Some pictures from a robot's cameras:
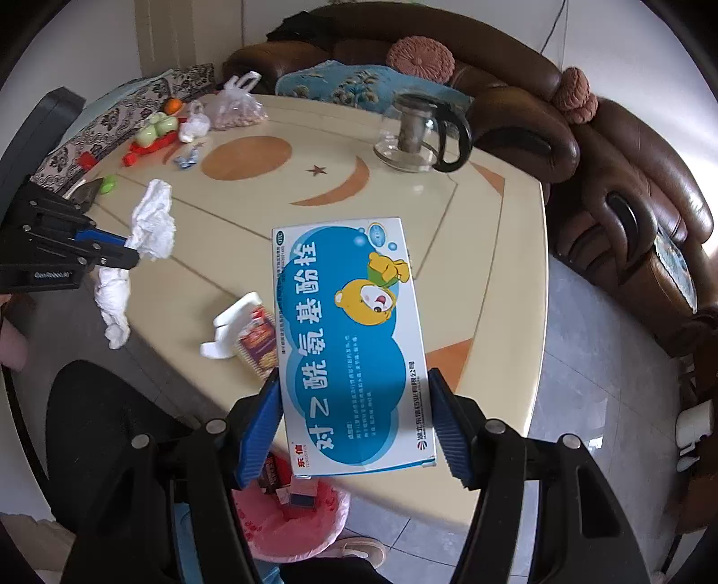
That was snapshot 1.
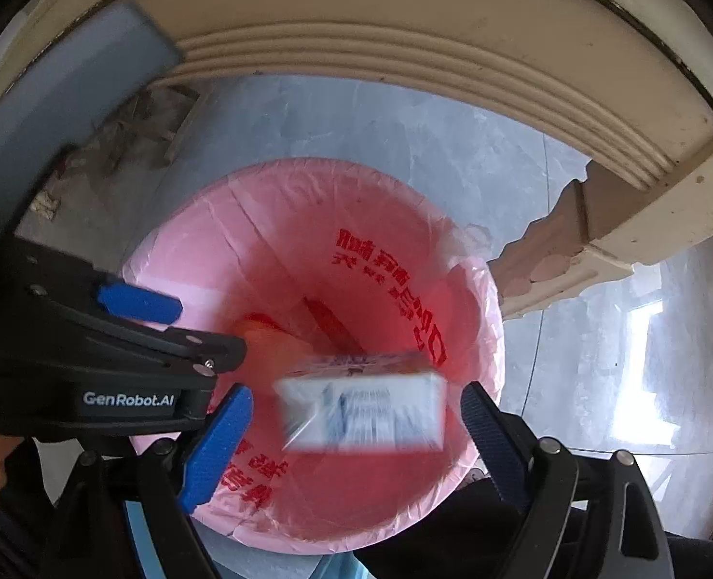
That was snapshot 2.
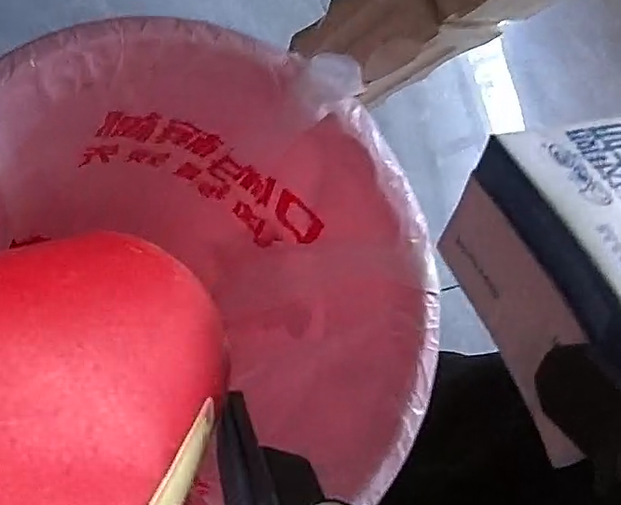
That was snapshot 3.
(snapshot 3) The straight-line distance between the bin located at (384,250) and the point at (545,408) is 197 millimeters.
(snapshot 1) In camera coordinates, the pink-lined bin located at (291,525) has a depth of 436 millimeters.
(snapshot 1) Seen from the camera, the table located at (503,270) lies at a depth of 391 millimeters.
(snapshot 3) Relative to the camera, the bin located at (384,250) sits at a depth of 300 millimeters.
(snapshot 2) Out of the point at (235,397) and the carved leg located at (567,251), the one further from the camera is the carved leg located at (567,251).
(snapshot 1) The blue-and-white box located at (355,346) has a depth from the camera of 107 millimeters.
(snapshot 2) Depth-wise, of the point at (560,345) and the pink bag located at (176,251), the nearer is the pink bag located at (176,251).
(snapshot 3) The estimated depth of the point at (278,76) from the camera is 262 millimeters.
